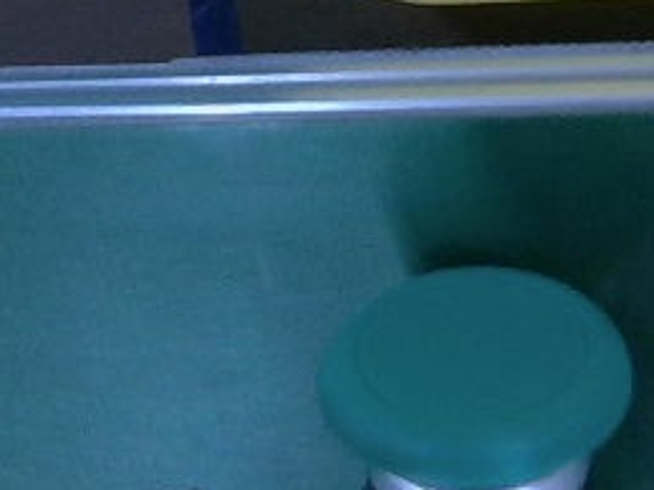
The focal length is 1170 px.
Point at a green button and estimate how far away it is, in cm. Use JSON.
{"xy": [473, 380], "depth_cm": 14.5}
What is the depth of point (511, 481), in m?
0.136
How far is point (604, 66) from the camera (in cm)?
16.1
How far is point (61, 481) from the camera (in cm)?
18.8
